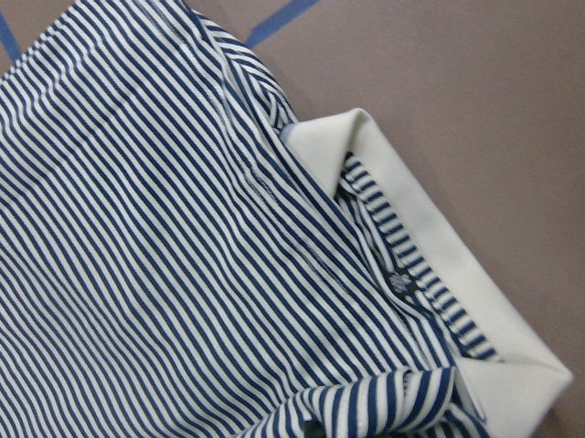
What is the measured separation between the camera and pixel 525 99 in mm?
219

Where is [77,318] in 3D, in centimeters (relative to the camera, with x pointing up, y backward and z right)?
(-7.0, -29.2, -15.0)

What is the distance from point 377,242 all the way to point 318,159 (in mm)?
55

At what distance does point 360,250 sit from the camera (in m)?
0.228

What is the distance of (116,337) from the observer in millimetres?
284

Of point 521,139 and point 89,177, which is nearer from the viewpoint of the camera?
point 521,139

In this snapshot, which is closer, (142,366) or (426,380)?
(426,380)

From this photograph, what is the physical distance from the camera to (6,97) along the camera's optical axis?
0.290 meters

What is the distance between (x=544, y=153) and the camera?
216mm

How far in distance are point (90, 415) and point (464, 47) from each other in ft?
1.082

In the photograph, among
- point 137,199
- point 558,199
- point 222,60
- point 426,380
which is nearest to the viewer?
point 426,380

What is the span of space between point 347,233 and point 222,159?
8.8cm

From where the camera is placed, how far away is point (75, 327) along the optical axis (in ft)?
0.964

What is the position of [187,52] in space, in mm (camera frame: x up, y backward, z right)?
(101, -258, -65)

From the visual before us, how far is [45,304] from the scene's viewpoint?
0.976 ft

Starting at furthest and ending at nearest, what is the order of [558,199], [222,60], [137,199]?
[137,199] > [222,60] > [558,199]

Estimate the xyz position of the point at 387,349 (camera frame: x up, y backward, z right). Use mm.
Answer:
(-68, -217, 48)

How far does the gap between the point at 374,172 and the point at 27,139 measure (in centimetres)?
23.1

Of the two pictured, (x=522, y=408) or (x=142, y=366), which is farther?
(x=142, y=366)

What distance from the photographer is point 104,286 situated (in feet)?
0.924

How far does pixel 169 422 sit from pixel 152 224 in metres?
0.127

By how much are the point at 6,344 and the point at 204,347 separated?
16.5 cm

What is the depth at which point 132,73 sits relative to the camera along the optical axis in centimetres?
26.9
